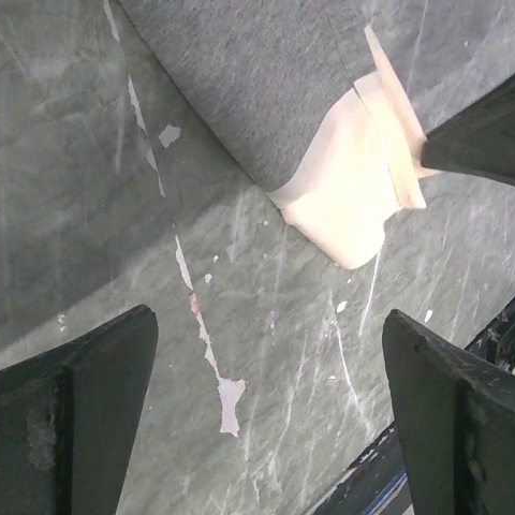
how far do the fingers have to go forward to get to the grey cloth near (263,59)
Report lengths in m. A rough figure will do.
0.08 meters or so.
